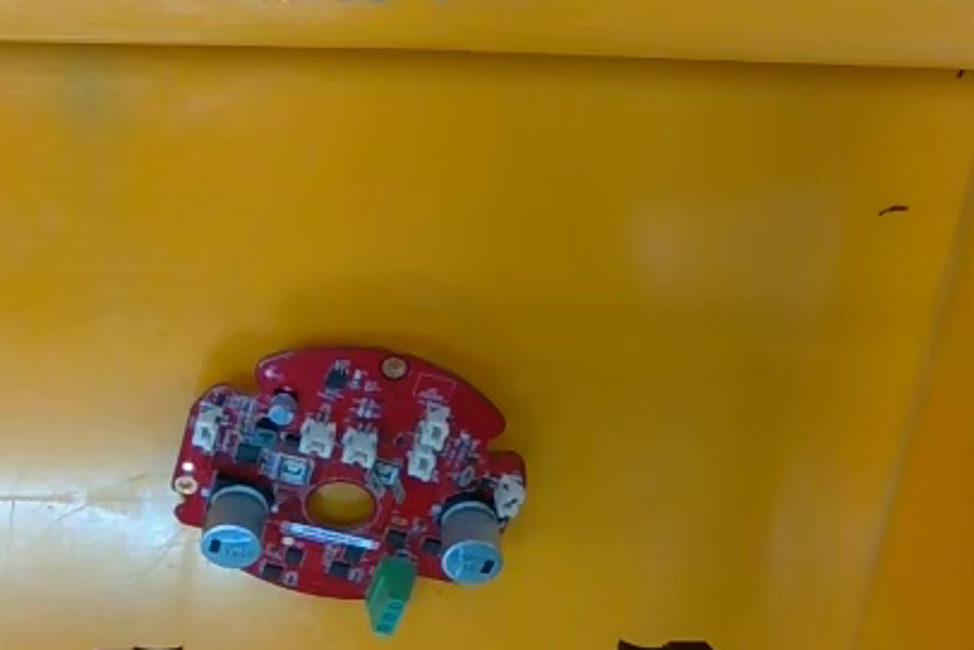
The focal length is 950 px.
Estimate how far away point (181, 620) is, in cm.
28.0
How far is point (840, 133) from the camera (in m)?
0.236
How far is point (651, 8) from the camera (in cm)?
15.8
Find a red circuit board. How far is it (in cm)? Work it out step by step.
Pixel: (413, 437)
Edges: (187, 431), (515, 513)
Span in the image = sqrt((515 - 187)^2 + (513 - 431)^2) = 338 px
Actual span: about 9.0 cm
Distance from the camera = focal length * actual span / span in the image = 950 * 9.0 / 338 = 25.3 cm
